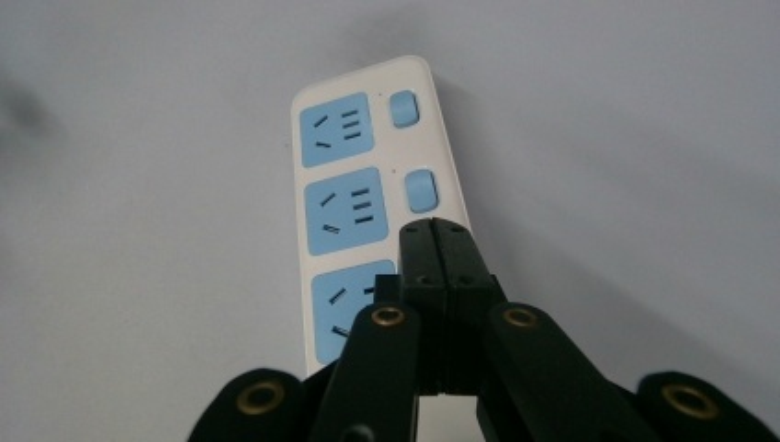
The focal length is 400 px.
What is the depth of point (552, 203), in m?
0.174
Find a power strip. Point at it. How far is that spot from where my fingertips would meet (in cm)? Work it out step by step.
Where the fingertips would meet: pixel (421, 244), depth ~ 11.2 cm
Power strip: pixel (374, 166), depth ~ 17.0 cm
Ahead = object depth - fingertip depth = 17.0 - 11.2 = 5.8 cm
Right of the fingertips ~ -1.5 cm
Down from the fingertips ~ -2.9 cm
Distance = sqrt(ahead**2 + right**2 + down**2) = sqrt(5.8**2 + (-1.5)**2 + (-2.9)**2) = 6.7 cm
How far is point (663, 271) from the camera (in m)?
0.153
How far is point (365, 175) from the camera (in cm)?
17.0
